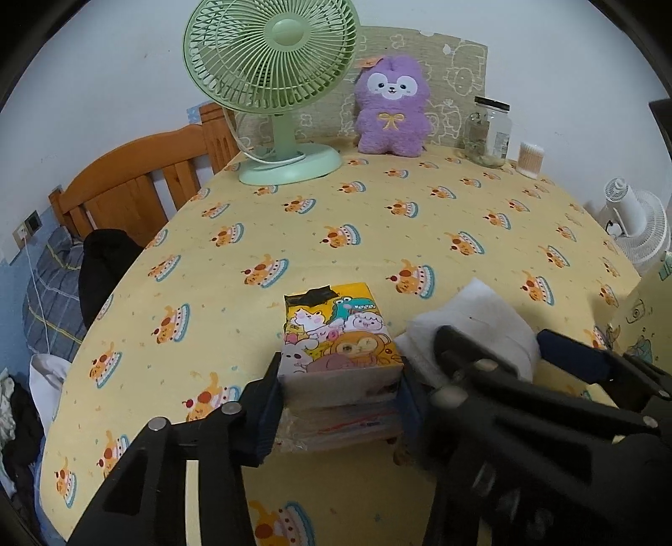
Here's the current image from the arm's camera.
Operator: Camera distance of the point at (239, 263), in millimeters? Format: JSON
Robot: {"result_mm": 214}
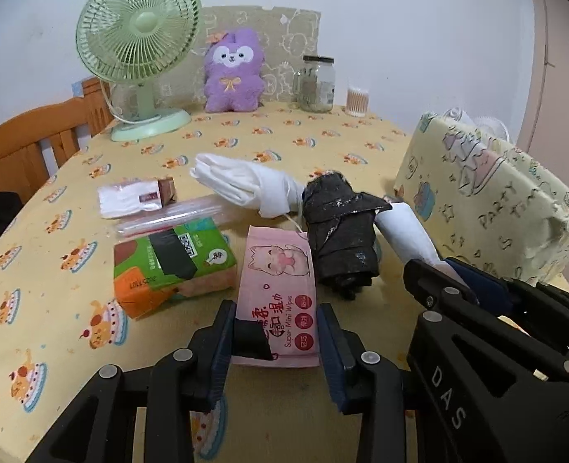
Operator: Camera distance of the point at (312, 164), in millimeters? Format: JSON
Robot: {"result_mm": 304}
